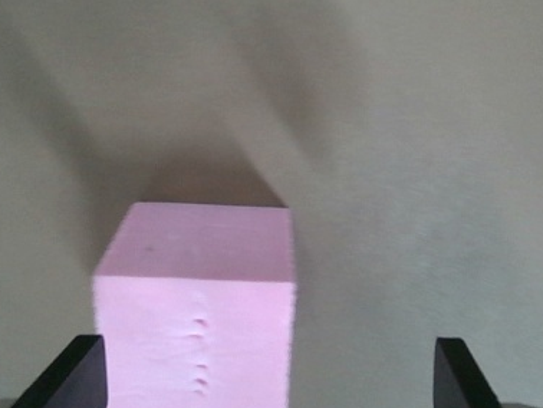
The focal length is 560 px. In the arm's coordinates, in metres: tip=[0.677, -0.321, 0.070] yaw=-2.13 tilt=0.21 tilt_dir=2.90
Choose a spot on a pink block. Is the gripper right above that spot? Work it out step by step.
Pink block: at (198, 332)
Going straight down, the gripper lands at: (269, 335)
Gap right in the image ≈ -0.023 m
Gap up in the image ≈ 0.002 m
Image right, in the arm's axes = (cos(yaw), sin(yaw)) = (cos(-2.13), sin(-2.13)) = (-0.531, -0.848)
Image up, in the arm's axes = (-sin(yaw), cos(yaw)) = (0.848, -0.531)
Move = gap right × image right + gap up × image up = -0.023 × (-0.531, -0.848) + 0.002 × (0.848, -0.531) = (0.014, 0.018) m
New position = tip + move = (0.677, -0.321) + (0.014, 0.018) = (0.691, -0.303) m
Length of the move = √(0.014² + 0.018²) = 0.023 m
Lined up (within 0.02 m)? 0.023 ≥ 0.02, so no
